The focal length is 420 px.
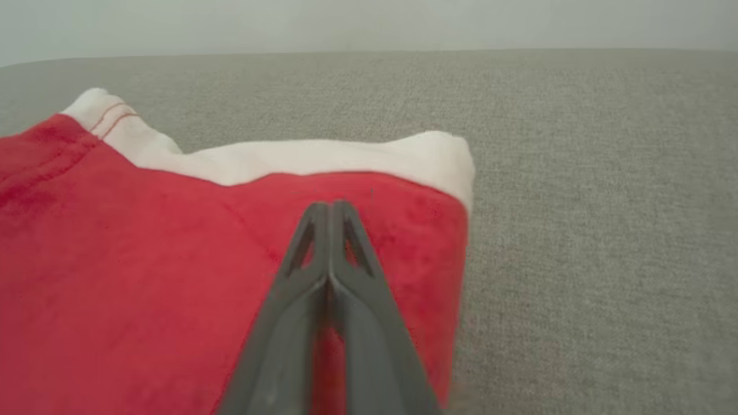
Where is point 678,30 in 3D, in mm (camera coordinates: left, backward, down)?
(-278, -374, -159)

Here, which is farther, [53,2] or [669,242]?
[53,2]

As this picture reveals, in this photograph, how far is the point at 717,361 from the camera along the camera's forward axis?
12.5 centimetres

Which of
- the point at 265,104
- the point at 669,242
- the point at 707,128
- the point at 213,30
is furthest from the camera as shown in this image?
the point at 213,30

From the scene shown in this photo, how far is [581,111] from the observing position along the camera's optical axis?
214mm

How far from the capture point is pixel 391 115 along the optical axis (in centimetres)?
22.6

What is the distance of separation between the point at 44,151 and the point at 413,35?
0.373 meters

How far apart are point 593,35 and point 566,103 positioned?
233 mm

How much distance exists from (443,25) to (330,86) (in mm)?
220

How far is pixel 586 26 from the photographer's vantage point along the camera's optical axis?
0.391m

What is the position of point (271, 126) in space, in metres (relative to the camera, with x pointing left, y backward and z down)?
(0.056, -0.231, -0.045)

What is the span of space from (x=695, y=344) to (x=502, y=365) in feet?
0.185

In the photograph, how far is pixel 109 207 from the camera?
14.1 centimetres

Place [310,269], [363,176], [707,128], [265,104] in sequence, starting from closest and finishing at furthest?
[310,269], [363,176], [707,128], [265,104]

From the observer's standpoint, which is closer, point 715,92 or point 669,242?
point 669,242

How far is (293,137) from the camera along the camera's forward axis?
22.0cm

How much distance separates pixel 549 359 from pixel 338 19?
1.343ft

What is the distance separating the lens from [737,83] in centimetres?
22.3

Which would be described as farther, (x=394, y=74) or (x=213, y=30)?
(x=213, y=30)

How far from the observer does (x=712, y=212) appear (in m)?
0.160

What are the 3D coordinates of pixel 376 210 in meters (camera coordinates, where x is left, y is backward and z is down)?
(-0.002, -0.118, 0.001)

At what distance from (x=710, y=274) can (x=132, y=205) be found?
0.195 m

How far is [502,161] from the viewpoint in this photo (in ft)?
0.624
